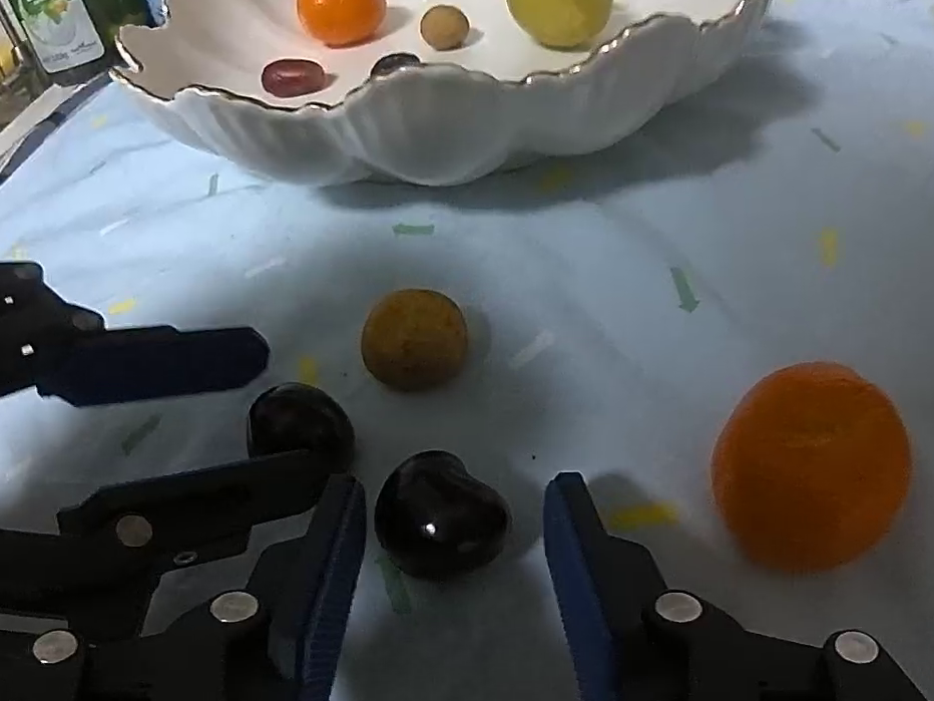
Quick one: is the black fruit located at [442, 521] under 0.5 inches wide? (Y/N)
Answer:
N
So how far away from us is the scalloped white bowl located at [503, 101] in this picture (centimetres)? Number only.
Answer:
14.5
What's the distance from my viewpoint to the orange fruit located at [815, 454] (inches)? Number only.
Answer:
3.9
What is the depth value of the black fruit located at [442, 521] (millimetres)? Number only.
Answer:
117
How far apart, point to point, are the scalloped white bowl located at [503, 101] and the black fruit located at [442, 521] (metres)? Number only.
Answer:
0.099
